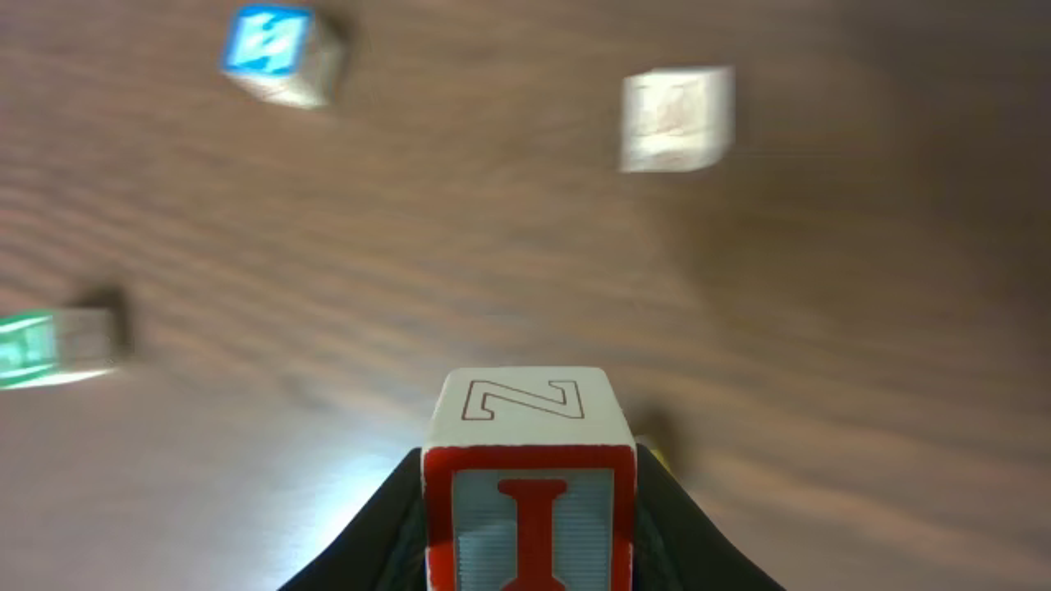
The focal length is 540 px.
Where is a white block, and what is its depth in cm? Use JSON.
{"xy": [677, 99], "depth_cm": 19.7}
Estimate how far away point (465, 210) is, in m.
0.236
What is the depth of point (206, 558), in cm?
23.9
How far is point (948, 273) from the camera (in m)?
0.207
